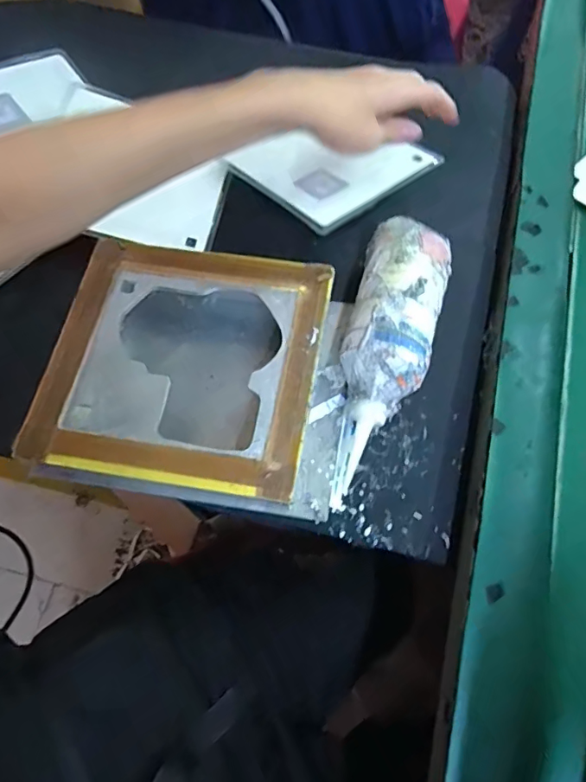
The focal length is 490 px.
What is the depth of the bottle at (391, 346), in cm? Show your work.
Opposite edges: (411, 218), (339, 509)
Physical size ≈ 25.2 cm
Size in the image = sqrt((411 - 339)^2 + (509 - 218)^2) = 300 px
Depth = focal length * physical size / size in the image = 490 * 25.2 / 300 = 41.2 cm
